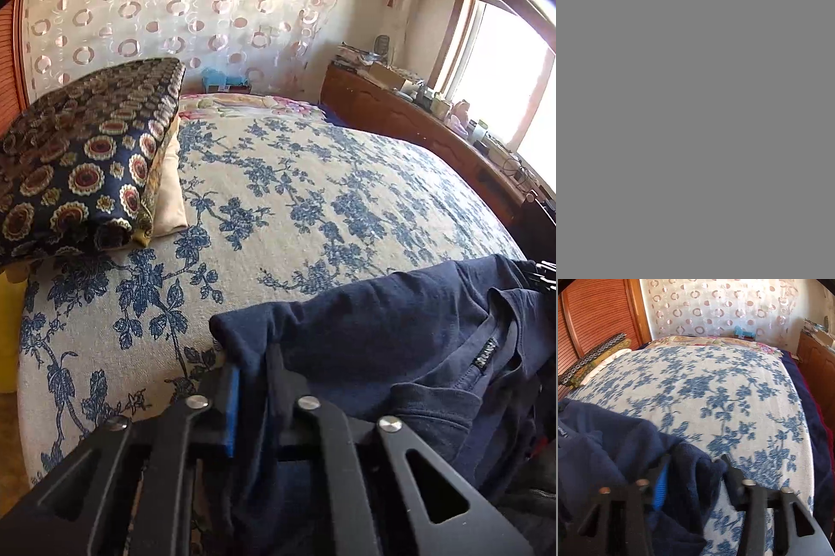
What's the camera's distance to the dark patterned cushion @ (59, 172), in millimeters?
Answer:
The distance between the lens and the dark patterned cushion @ (59, 172) is 71 millimetres.
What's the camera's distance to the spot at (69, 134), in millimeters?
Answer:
The distance between the lens and the spot at (69, 134) is 88 millimetres.
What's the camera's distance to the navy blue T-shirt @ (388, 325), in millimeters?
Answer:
The distance between the lens and the navy blue T-shirt @ (388, 325) is 148 millimetres.
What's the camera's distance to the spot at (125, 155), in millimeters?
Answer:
The distance between the lens and the spot at (125, 155) is 94 millimetres.
